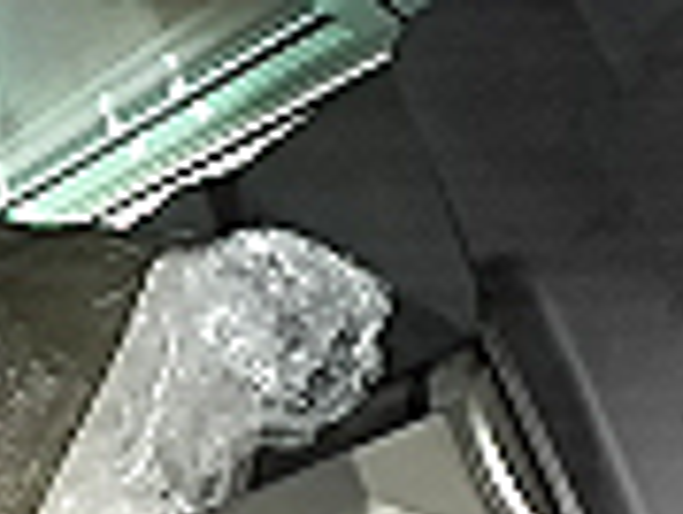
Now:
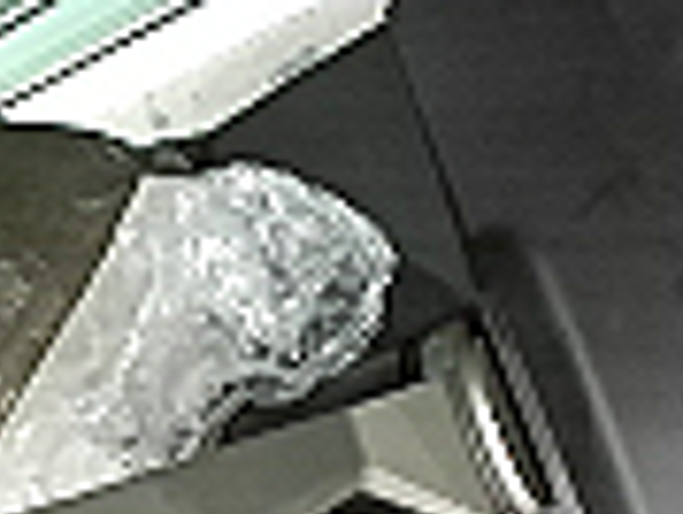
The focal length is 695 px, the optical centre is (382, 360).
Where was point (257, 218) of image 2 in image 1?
[263, 278]
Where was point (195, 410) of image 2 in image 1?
[218, 461]
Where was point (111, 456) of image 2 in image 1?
[147, 510]
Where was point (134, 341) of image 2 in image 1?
[158, 406]
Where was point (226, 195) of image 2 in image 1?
[237, 258]
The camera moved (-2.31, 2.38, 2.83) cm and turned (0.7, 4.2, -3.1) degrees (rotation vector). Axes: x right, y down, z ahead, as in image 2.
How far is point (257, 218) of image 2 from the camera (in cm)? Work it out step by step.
Match in image 1: (263, 278)
Lens distortion: small
Corrected for the turn = (263, 278) rotated by (-0.7, -4.2, 3.1) degrees = (215, 278)
Parallax in y = 278 - 218 = 60 px
Pixels from centre = 278 - 360 = -82 px
Depth = (focal length * move down - pixels from centre * move ahead) / parallax = (695 * 2.38 - (-82) * 2.83) / 60 = (1654.1 - (-232.06)) / 60 = 1886.16 / 60 = 31.4 cm
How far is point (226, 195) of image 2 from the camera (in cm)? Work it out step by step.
Match in image 1: (237, 258)
Lens distortion: small
Corrected for the turn = (237, 258) rotated by (-0.7, -4.2, 3.1) degrees = (189, 256)
Parallax in y = 256 - 195 = 61 px
Pixels from centre = 256 - 360 = -104 px
Depth = (focal length * move down - pixels from centre * move ahead) / parallax = (695 * 2.38 - (-104) * 2.83) / 61 = (1654.1 - (-294.32)) / 61 = 1948.42 / 61 = 31.9 cm
